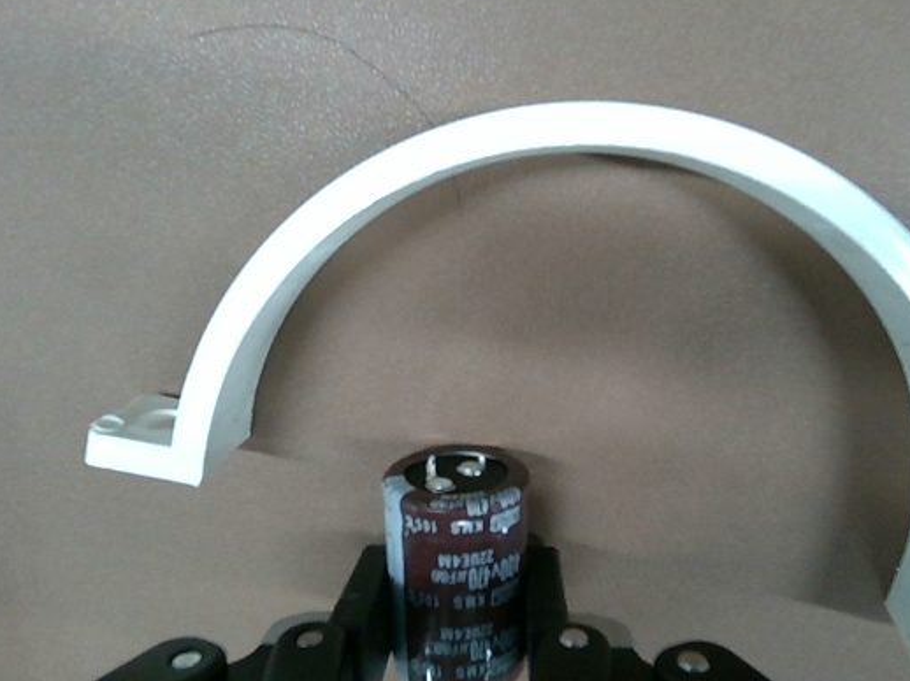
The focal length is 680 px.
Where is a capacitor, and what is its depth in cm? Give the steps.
Position in the image: (457, 566)
Opposite edges: (389, 574), (522, 574)
Span in pixels = 522 − 389 = 133 px
Real span ≈ 2.7 cm
Distance = focal length × real span ÷ span in pixels = 680 × 2.7 ÷ 133 = 13.8 cm
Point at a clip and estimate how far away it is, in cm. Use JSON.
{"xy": [638, 143], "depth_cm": 11.3}
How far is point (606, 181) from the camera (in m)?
0.137
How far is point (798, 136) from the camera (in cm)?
13.2
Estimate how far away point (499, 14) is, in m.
0.131
